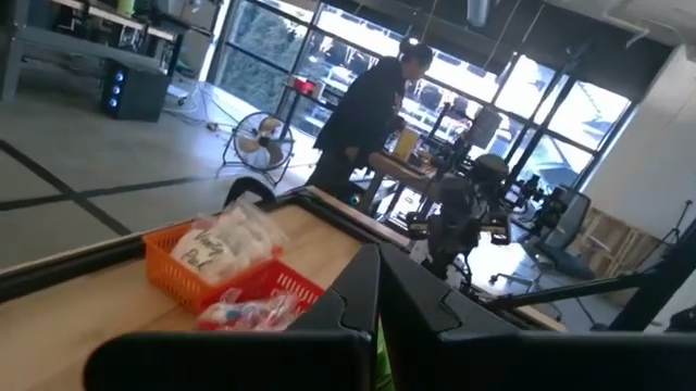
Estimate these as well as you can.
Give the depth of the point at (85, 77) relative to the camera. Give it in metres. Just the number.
4.04
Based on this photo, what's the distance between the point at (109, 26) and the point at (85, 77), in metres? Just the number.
1.14
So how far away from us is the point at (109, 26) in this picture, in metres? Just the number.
3.26
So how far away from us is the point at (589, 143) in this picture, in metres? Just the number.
3.52
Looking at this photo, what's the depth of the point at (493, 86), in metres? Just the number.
3.66
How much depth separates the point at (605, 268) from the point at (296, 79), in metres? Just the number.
0.73
